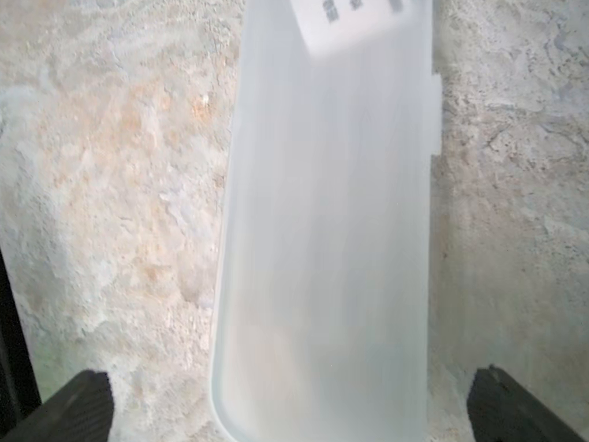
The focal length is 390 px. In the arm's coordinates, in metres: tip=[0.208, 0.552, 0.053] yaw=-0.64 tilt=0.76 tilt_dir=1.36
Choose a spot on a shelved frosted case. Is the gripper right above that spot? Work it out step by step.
Shelved frosted case: at (321, 282)
Going straight down, the gripper lands at: (330, 352)
Error right in the image ~ -0.003 m
Error up in the image ~ 0.022 m
Image right, in the arm's axes = (cos(yaw), sin(yaw)) = (cos(-0.64), sin(-0.64)) = (0.802, -0.597)
Image up, in the arm's axes = (-sin(yaw), cos(yaw)) = (0.597, 0.802)
Move = error right * image right + error up * image up = -0.003 * (0.802, -0.597) + 0.022 * (0.597, 0.802) = (0.011, 0.019) m
New position = tip + move = (0.208, 0.552) + (0.011, 0.019) = (0.219, 0.571) m
Length of the move = sqrt(0.011**2 + 0.019**2) = 0.022 m
Lined up (within 0.02 m)? 0.022 >= 0.02, so no
